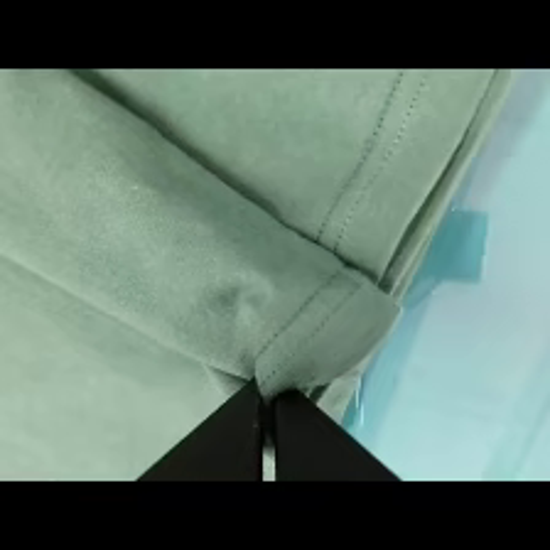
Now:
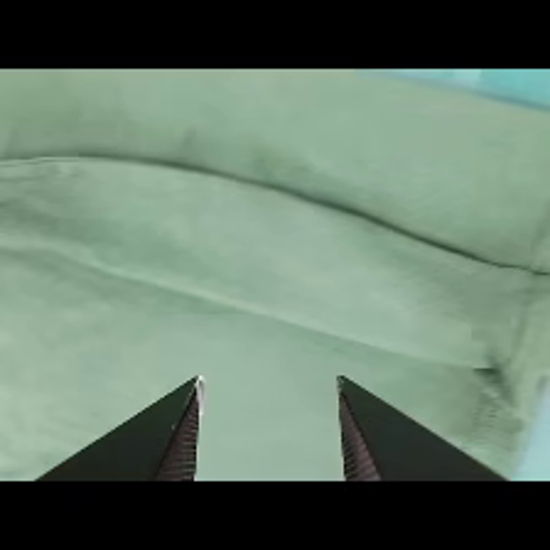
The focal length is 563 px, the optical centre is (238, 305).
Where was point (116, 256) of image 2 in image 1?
out of view
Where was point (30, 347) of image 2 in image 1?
out of view
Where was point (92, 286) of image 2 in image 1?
out of view
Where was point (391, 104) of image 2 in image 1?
out of view
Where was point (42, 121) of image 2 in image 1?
out of view
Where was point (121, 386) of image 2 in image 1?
out of view
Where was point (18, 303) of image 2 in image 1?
out of view
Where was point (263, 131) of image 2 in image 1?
out of view
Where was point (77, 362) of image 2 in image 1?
out of view
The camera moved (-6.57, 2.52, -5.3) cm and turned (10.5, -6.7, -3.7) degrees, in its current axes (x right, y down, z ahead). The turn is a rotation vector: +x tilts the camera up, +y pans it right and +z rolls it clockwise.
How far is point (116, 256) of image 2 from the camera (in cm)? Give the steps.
In image 1: out of view, so can't triangulate
Estimated depth ≈ 30.9 cm
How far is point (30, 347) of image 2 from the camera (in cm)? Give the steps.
In image 1: out of view, so can't triangulate
Estimated depth ≈ 34.3 cm
